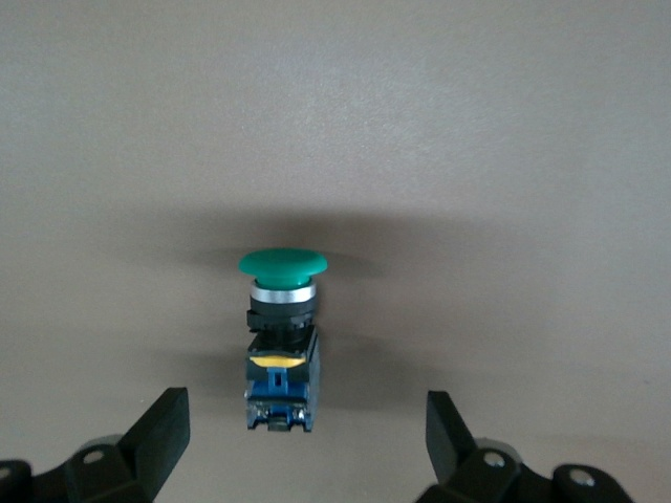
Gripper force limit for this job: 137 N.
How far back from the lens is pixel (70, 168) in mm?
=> 196 mm
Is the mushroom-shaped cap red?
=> No, it's green.
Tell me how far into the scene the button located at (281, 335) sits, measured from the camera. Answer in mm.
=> 178 mm
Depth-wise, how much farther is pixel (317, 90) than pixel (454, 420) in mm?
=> 62 mm
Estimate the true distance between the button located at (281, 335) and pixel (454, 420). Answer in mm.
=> 83 mm
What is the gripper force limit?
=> 137 N
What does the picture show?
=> A push-button switch with a green cap lies on a plain pale surface, with two black gripper fingers at the bottom edge.
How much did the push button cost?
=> The photo can't tell us what it cost.
